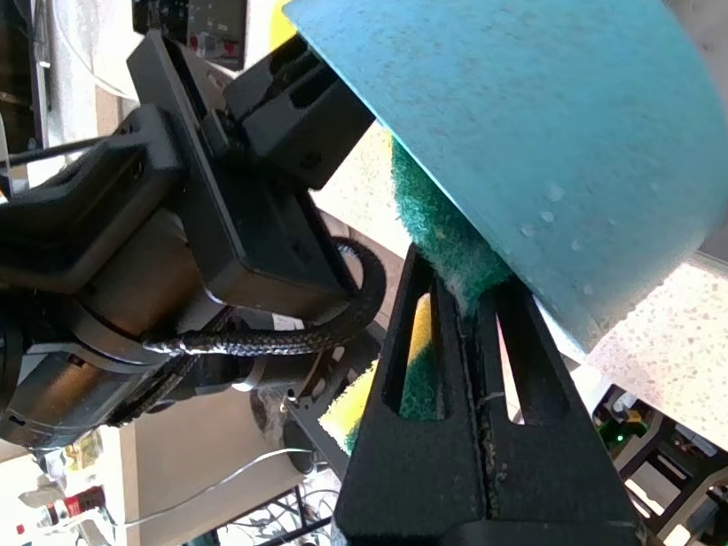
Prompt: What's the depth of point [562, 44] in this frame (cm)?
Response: Roughly 10.1 cm from the viewpoint.

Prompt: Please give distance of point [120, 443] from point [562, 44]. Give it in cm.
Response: roughly 166.3 cm

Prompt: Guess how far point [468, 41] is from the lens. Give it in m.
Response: About 0.103 m.

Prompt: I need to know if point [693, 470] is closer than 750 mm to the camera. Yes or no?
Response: no

